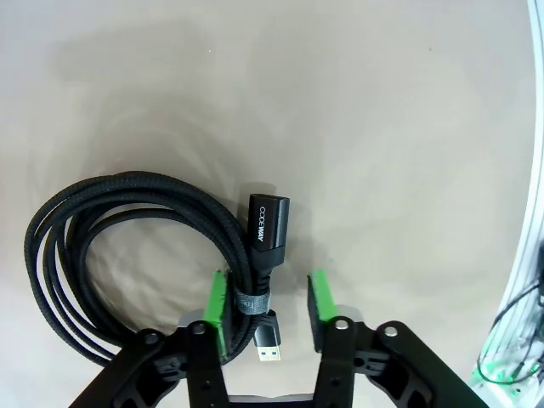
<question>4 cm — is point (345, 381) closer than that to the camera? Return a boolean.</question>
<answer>False</answer>
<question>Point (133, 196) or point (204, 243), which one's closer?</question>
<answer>Point (133, 196)</answer>
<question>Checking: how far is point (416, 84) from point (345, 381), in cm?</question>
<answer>13.1 cm</answer>
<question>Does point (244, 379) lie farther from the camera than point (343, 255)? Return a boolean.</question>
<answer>True</answer>
